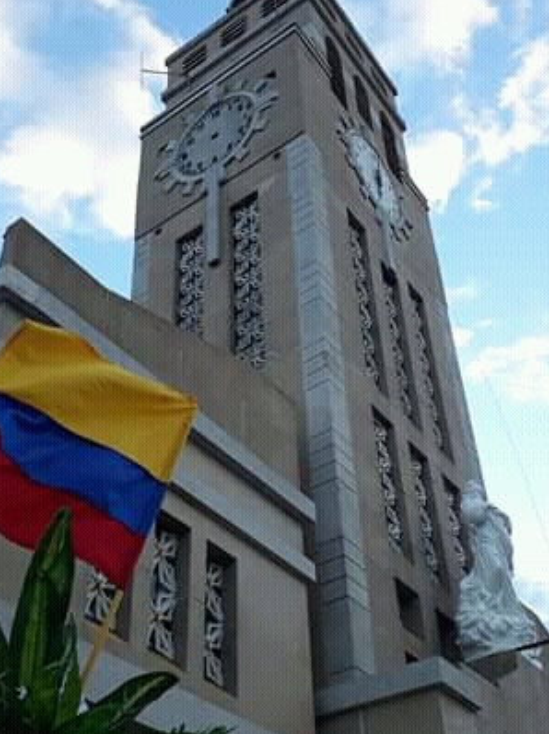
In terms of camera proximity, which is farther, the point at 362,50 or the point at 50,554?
the point at 362,50

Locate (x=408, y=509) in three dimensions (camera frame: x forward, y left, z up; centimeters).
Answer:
(1437, -198, -212)

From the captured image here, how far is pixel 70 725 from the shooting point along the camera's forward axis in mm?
3563

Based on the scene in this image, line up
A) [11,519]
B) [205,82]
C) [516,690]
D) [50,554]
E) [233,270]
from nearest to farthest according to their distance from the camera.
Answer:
[50,554] < [11,519] < [516,690] < [233,270] < [205,82]

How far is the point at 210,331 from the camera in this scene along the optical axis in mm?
16206

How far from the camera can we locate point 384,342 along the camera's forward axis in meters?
16.6

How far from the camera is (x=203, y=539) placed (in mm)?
10265

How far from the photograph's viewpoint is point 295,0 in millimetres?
22182

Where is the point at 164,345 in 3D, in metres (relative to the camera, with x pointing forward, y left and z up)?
(11.12, 1.24, 0.24)

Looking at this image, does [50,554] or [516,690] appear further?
[516,690]

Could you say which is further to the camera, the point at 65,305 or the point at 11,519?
the point at 65,305

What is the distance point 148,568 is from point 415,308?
10.9 meters

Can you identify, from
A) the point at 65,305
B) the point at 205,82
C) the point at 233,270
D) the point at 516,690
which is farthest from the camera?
the point at 205,82

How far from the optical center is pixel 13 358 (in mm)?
6194

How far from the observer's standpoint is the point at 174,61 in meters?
24.6

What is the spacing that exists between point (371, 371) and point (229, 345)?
2.32 m

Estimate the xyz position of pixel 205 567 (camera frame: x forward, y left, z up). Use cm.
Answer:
(1015, 72, -209)

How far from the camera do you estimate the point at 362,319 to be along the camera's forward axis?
16.5 metres

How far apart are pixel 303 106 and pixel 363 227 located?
8.30ft

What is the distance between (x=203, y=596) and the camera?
9.93 metres

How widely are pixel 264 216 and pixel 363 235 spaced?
212 cm

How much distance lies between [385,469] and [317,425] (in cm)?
178

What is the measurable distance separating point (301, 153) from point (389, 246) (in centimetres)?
263
